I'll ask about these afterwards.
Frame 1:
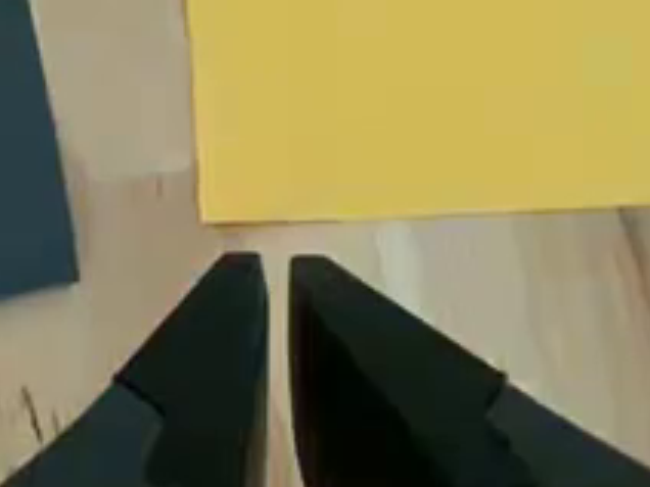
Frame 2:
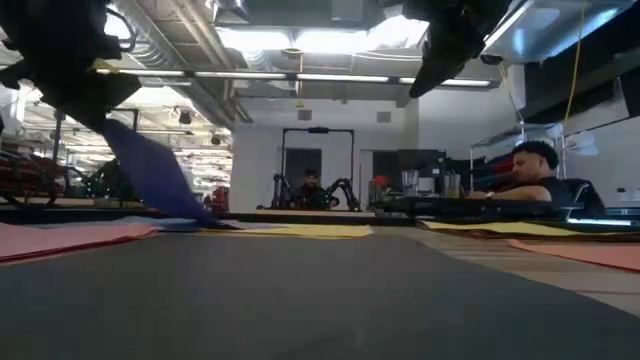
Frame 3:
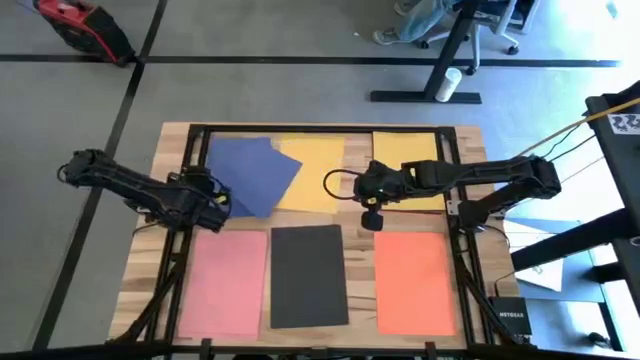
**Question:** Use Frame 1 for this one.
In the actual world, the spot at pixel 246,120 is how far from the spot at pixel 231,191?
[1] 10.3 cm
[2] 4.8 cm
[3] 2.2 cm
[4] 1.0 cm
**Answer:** [3]

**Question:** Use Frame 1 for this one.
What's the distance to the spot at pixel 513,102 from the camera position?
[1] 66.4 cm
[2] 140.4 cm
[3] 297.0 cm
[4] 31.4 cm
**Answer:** [4]

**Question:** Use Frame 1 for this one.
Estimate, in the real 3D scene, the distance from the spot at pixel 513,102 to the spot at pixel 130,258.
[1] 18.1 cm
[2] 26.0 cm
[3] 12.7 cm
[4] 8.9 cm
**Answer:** [3]

